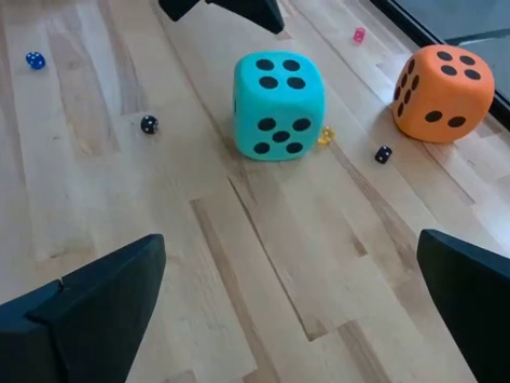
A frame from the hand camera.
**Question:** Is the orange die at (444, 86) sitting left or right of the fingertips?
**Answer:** right

